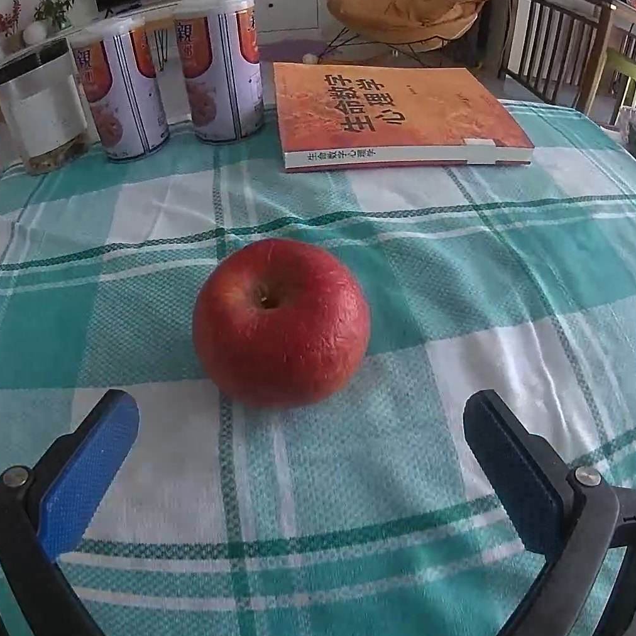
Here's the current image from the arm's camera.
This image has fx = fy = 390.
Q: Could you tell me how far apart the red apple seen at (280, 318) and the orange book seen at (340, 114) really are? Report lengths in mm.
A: 209 mm
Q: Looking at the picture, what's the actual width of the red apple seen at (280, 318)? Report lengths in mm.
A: 63 mm
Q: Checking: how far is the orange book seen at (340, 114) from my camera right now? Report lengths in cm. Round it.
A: 28 cm
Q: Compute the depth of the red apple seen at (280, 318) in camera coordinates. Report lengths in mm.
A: 125 mm
